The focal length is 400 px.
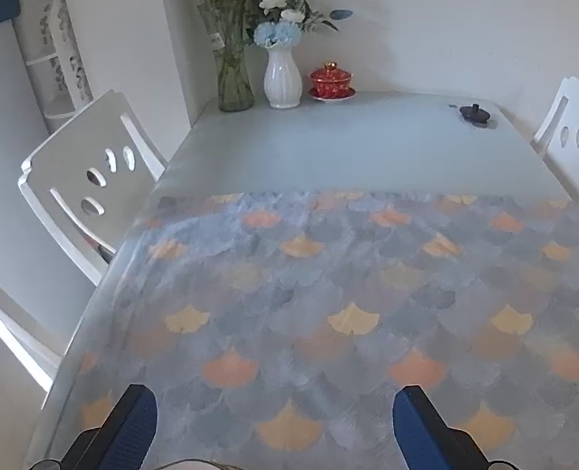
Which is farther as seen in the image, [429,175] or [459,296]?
[429,175]

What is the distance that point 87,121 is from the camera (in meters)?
0.646

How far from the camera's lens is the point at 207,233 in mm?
569

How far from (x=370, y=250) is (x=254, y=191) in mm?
234

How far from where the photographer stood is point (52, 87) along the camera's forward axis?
0.989 meters

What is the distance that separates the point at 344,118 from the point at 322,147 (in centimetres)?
15.1

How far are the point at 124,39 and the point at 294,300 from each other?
0.712m

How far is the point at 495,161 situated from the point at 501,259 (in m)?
0.302

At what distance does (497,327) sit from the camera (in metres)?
0.398

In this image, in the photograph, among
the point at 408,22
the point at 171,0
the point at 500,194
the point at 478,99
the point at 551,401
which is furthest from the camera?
the point at 478,99

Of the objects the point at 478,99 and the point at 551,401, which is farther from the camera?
the point at 478,99

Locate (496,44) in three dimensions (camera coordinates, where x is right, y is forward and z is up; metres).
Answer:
(0.540, 0.858, 0.516)

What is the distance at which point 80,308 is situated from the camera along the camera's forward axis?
127.8cm

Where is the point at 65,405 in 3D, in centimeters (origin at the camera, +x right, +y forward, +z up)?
(-24.4, 35.3, -17.9)

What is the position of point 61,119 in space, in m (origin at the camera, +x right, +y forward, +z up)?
(-0.689, 1.045, 0.377)

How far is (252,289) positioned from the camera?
1.542ft

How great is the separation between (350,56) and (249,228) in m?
0.613

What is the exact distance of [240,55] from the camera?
893mm

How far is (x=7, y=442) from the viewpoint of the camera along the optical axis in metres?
0.357

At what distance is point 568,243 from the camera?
1.646ft

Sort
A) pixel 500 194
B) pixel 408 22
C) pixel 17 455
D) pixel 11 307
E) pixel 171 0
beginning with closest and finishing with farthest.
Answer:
pixel 17 455
pixel 11 307
pixel 500 194
pixel 171 0
pixel 408 22

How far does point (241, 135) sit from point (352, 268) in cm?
46.3

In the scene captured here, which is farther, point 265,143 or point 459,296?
point 265,143
